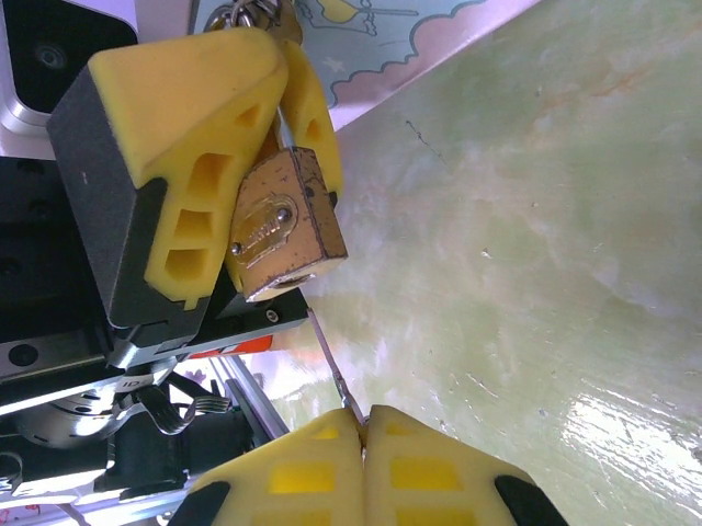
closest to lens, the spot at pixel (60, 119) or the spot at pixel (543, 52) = the spot at pixel (60, 119)
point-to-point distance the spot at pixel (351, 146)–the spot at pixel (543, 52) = 5 inches
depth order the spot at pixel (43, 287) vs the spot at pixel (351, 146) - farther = the spot at pixel (351, 146)
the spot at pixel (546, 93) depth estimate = 5 inches
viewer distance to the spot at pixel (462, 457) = 3 inches
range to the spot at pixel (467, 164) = 6 inches
